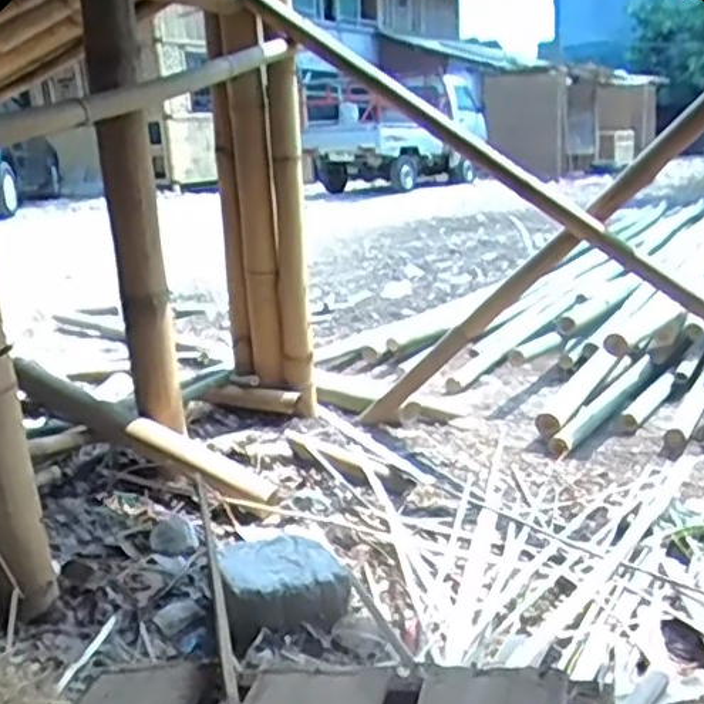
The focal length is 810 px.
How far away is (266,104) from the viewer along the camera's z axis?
2.04m

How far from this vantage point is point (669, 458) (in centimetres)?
217.6

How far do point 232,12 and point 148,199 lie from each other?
556mm

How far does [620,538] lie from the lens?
5.482ft

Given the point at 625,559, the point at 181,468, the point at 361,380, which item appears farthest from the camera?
the point at 361,380

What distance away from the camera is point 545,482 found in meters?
1.99

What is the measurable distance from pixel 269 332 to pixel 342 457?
1.509 ft

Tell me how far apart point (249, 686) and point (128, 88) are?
4.277 ft

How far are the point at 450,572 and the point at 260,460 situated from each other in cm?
62.1

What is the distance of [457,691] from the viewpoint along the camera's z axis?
0.54 metres

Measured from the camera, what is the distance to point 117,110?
157.8 centimetres

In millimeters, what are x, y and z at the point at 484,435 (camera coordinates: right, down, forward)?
(372, 236, 2266)

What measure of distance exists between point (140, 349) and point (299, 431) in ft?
1.81

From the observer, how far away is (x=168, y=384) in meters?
1.85

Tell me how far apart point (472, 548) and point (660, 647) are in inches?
15.97

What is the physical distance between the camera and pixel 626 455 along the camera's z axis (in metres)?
2.22

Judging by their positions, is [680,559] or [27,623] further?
[680,559]

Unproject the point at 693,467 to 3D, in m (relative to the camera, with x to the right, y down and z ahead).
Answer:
(0.900, 0.304, 2.106)

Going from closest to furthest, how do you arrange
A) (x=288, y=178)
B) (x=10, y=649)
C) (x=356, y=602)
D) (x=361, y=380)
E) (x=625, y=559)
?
(x=10, y=649) < (x=356, y=602) < (x=625, y=559) < (x=288, y=178) < (x=361, y=380)

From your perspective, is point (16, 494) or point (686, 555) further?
point (686, 555)

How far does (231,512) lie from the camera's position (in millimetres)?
1708

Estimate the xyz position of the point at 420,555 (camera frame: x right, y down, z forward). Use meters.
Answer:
(0.136, 0.404, 1.599)

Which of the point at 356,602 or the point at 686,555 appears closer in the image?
the point at 356,602
